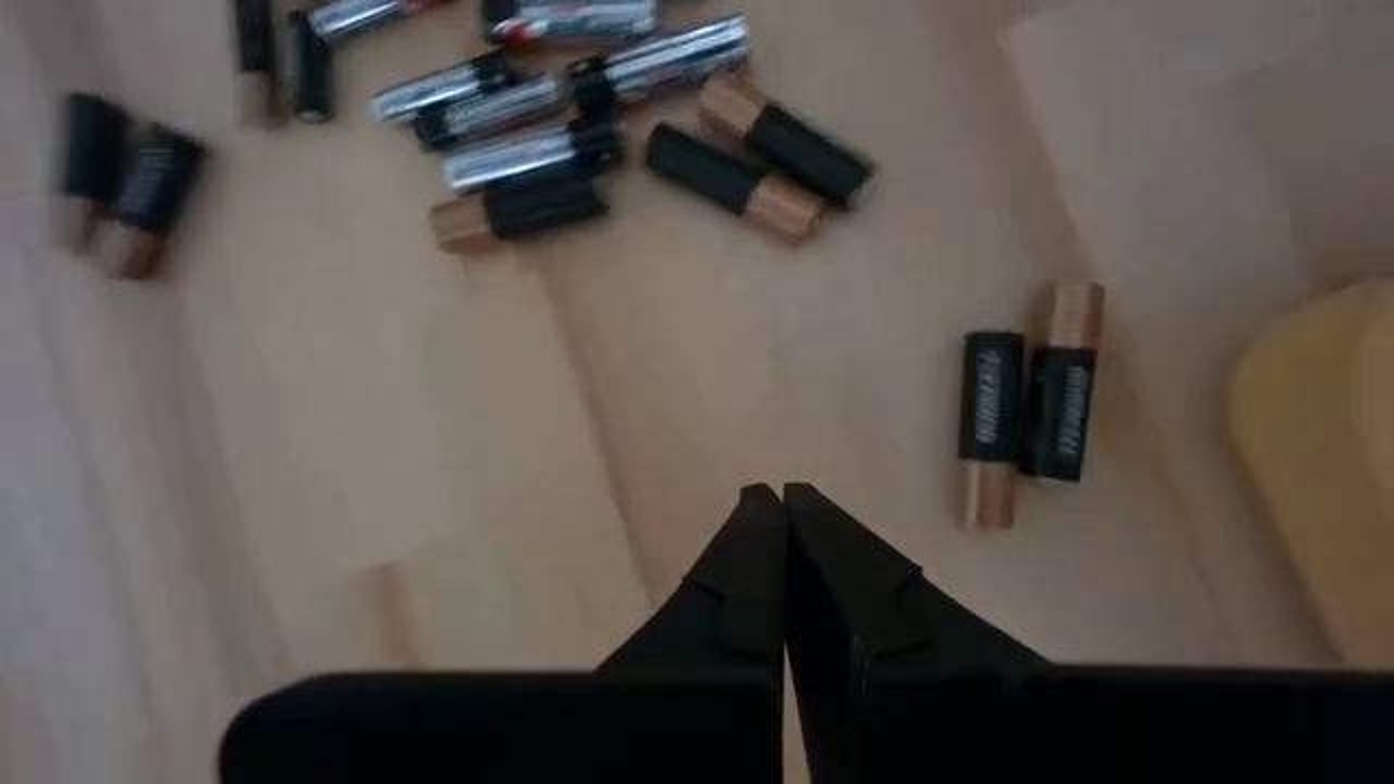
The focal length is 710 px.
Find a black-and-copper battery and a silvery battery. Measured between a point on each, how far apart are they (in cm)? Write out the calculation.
Black-and-copper battery: pixel (811, 160), depth ≈ 17.8 cm
Silvery battery: pixel (462, 120), depth ≈ 19.7 cm
Difference in the image plane ≈ 9.6 cm
Depth difference = 19.7 − 17.8 = 1.9 cm
Straight-line distance = √(difference in the image plane² + depth difference²) = √(9.6² + 1.9²) = 9.8 cm
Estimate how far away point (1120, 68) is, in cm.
17.8
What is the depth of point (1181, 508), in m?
0.174
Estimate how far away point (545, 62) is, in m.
0.200
